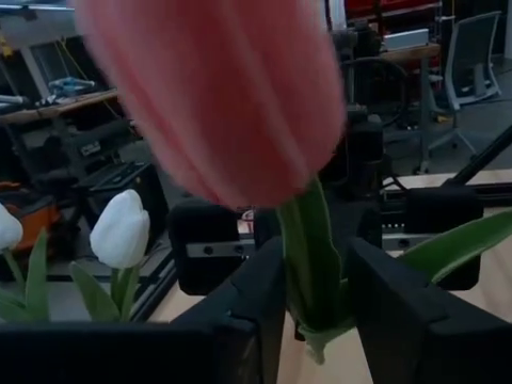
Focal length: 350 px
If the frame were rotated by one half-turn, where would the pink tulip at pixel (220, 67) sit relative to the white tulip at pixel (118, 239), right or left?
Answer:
Left
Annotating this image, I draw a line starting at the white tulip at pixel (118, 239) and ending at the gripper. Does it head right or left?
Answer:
Right
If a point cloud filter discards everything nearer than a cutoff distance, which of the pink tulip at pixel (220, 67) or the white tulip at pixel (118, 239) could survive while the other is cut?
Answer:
The white tulip
